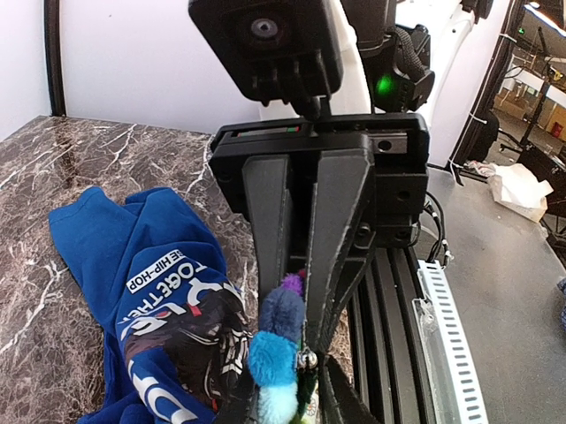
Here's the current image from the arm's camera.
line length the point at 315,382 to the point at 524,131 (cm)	525
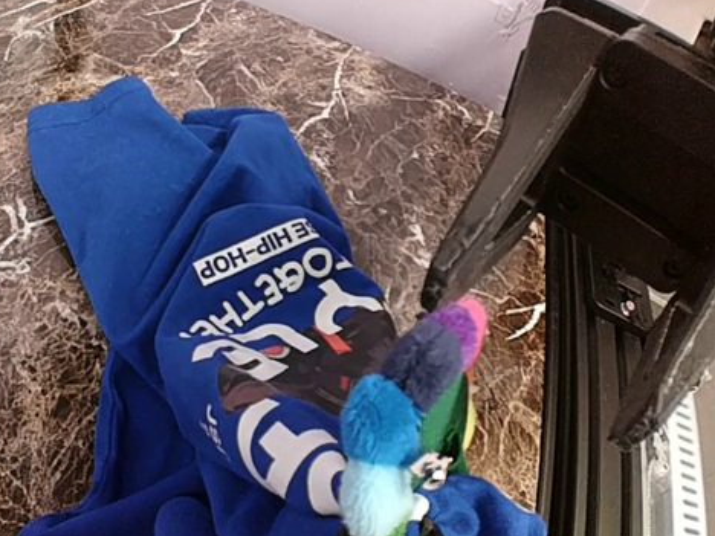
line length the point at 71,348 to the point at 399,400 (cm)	21
